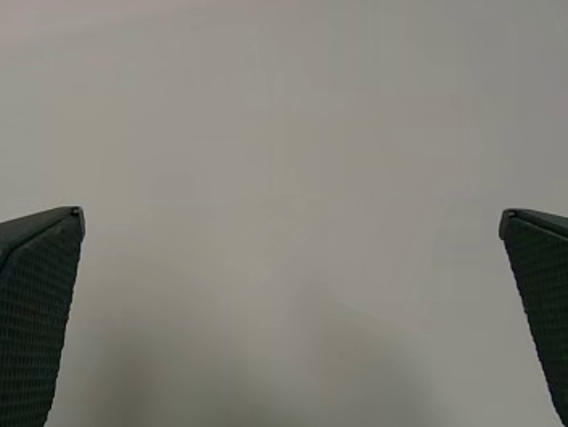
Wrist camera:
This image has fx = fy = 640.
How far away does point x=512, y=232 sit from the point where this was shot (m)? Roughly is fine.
I'd estimate 0.10 m.

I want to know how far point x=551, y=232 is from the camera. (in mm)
The depth is 93 mm.

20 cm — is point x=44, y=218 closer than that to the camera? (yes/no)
yes

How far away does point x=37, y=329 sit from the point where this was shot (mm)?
It's 80 mm away.

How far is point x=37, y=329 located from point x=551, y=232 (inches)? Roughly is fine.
Estimated: 3 in.

